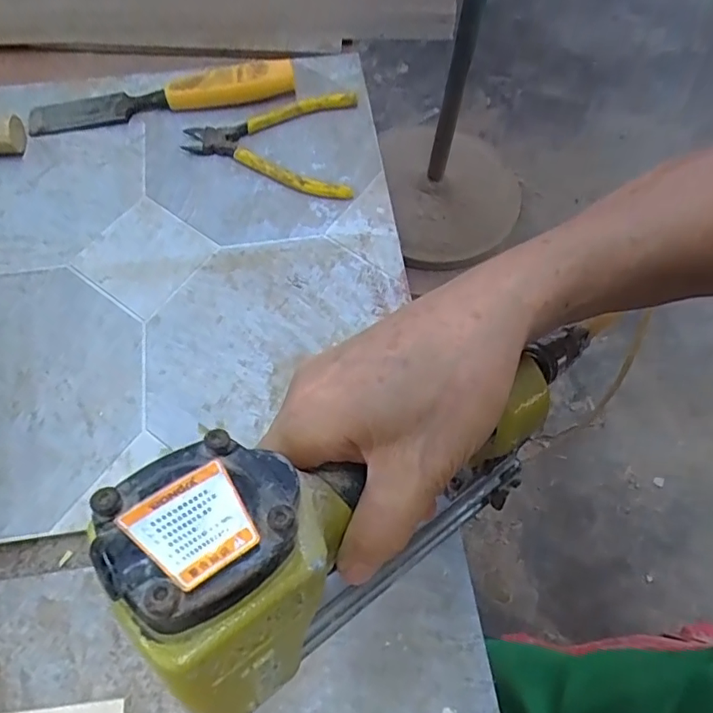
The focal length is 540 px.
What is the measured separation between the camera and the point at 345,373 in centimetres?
19.1

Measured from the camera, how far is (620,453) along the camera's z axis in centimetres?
108.6

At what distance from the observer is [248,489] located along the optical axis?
165mm

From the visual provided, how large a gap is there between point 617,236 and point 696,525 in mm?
1005

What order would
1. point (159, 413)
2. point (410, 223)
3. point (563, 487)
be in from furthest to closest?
1. point (410, 223)
2. point (563, 487)
3. point (159, 413)

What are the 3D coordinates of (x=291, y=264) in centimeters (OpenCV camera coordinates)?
(-5.0, -7.1, 42.1)

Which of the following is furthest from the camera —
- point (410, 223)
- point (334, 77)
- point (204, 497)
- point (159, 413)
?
point (410, 223)

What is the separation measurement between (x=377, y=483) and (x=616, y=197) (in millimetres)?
169

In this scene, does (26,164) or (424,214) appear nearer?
(26,164)

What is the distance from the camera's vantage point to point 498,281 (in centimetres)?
19.9

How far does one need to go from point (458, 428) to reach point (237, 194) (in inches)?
12.88

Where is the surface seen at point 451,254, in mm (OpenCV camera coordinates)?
(214, -231, 1231)

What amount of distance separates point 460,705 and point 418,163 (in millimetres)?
1080

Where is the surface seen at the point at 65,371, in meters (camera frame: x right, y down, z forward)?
(-0.205, 0.011, 0.385)

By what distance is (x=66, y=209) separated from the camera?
43.8cm

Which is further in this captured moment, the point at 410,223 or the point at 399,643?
the point at 410,223

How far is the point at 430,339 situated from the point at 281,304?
0.784 ft

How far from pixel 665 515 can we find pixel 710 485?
0.111 metres

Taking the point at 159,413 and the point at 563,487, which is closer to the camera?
the point at 159,413

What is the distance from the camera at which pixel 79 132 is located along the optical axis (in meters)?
0.468

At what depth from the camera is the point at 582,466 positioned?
1042 millimetres

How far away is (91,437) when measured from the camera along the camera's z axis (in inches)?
14.47

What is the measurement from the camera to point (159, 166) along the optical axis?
0.457 meters
